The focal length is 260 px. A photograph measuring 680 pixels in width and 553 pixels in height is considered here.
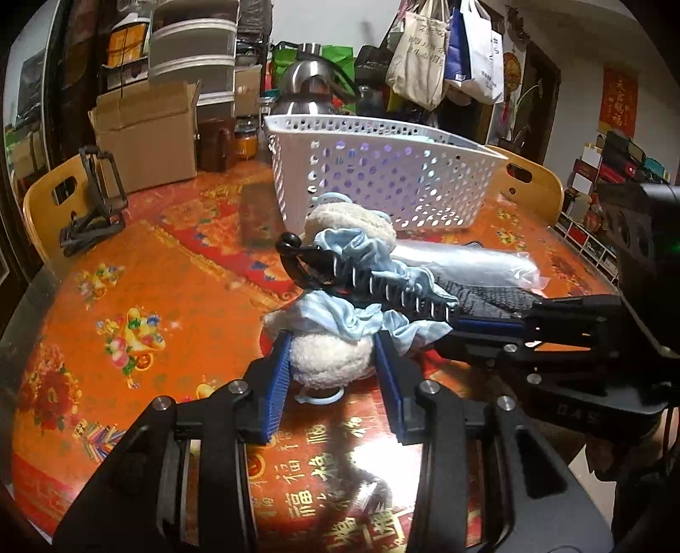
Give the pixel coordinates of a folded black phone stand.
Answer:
[96, 204]

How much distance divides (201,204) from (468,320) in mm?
372

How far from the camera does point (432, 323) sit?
134 mm

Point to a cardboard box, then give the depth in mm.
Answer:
[147,132], 340 mm

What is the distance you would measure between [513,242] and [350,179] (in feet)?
0.953

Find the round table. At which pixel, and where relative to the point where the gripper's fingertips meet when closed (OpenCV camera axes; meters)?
(128,298), offset (-0.195, -0.007, 0.063)

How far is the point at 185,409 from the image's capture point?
0.065m

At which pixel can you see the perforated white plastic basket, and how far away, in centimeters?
(383, 170), 23.7 centimeters

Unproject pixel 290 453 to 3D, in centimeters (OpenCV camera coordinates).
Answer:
(-2.3, 10.4, 12.0)

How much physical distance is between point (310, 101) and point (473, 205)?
371 mm

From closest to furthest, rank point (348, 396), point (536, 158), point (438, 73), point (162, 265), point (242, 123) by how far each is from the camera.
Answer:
point (348, 396) < point (162, 265) < point (242, 123) < point (438, 73) < point (536, 158)

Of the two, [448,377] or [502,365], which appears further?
[448,377]

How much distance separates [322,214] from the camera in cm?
12.5

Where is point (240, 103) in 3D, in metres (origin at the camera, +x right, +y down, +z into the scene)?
(-0.358, -0.649, 0.829)

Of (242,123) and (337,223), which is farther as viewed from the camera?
(242,123)

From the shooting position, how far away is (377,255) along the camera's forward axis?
0.126 m

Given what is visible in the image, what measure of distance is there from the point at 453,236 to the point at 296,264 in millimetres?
282

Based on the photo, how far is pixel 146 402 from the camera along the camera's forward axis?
125 millimetres

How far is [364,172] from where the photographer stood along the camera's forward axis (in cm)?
23.5

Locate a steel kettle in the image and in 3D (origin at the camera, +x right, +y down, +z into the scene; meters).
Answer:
(313, 87), at (-0.038, -0.361, 0.430)

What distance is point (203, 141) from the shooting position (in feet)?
1.459

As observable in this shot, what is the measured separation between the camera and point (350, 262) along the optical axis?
0.121 metres
